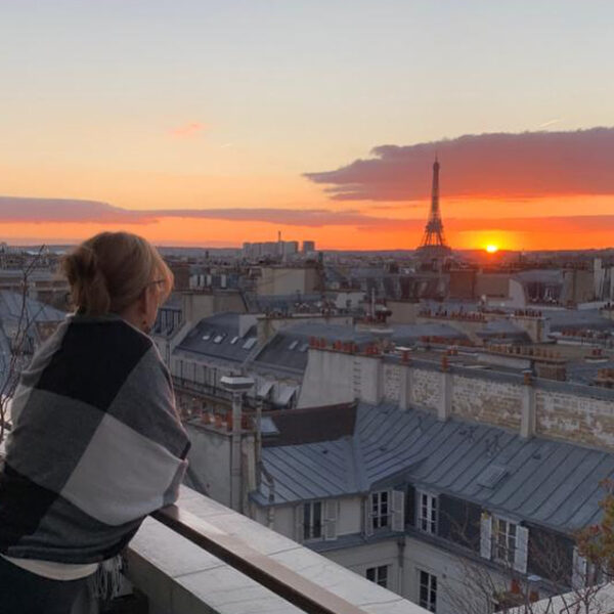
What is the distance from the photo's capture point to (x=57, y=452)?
2.50 m

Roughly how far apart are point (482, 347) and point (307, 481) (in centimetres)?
931

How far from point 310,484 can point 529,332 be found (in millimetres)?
17822

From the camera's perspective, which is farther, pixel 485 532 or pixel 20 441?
pixel 485 532

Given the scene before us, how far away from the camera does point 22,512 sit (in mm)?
2543

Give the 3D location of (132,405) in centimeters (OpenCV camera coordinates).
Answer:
(-53, 30, 251)

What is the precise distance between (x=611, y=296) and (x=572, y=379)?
46388 millimetres

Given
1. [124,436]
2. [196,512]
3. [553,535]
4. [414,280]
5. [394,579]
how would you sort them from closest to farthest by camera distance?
[124,436], [196,512], [553,535], [394,579], [414,280]

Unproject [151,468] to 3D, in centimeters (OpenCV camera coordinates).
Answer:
(-48, 50, 259)

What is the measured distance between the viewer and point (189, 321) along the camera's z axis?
38.2 m

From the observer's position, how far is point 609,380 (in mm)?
16859

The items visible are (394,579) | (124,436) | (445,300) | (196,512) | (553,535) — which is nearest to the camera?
(124,436)

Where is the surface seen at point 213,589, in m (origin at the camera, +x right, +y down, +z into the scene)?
(-0.31, 0.94, 2.77)

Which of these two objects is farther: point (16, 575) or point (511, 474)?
point (511, 474)

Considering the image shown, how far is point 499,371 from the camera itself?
17688 mm

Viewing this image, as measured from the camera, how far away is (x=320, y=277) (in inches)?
2077

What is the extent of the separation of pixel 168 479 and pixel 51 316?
73.8 feet

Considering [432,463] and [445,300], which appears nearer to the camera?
[432,463]

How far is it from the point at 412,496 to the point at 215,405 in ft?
54.8

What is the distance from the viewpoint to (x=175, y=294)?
41250 mm

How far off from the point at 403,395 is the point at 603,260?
64.7 m

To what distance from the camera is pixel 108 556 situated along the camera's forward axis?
104 inches

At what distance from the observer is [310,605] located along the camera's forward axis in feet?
7.88
